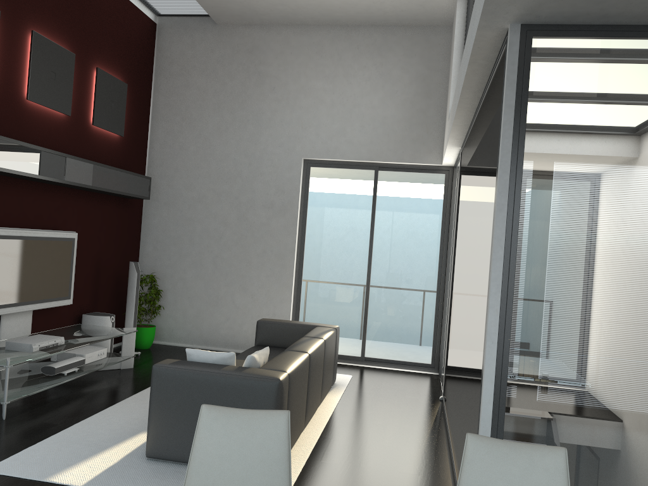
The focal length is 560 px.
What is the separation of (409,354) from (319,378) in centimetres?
254

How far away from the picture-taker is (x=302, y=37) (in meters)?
7.59

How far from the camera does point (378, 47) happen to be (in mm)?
7416

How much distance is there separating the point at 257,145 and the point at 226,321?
2438mm

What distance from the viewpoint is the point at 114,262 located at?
7.31 meters

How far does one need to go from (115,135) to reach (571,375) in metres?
6.19

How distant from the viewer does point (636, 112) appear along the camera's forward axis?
2642 mm

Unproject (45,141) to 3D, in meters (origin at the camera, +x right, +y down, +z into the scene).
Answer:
(-2.89, -1.05, 5.81)

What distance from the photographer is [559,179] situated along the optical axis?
2.69 meters

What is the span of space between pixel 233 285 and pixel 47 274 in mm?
2546

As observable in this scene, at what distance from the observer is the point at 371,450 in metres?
4.34

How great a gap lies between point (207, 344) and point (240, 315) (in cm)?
63

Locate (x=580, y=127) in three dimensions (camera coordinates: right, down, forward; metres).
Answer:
(1.23, -0.55, 2.68)

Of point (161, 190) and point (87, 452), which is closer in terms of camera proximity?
point (87, 452)

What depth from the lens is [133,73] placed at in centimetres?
743

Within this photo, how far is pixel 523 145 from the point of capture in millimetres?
2721

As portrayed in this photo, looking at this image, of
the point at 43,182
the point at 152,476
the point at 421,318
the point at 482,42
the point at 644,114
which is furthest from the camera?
the point at 421,318

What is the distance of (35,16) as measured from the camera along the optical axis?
5.54 m

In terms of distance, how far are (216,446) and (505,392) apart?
1480 millimetres

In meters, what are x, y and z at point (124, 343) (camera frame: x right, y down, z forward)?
(-2.23, 1.12, 6.29)

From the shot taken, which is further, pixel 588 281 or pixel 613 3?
pixel 588 281

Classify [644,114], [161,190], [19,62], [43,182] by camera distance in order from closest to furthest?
[644,114]
[19,62]
[43,182]
[161,190]

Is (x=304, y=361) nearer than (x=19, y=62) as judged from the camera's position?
Yes
